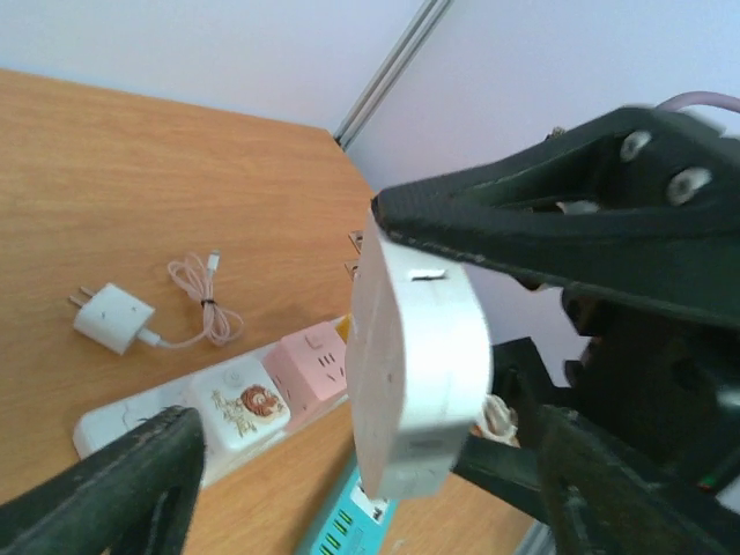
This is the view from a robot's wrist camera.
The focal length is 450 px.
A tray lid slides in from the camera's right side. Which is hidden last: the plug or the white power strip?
the white power strip
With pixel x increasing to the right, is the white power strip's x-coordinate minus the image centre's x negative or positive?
negative
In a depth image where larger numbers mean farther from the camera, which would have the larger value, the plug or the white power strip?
the white power strip
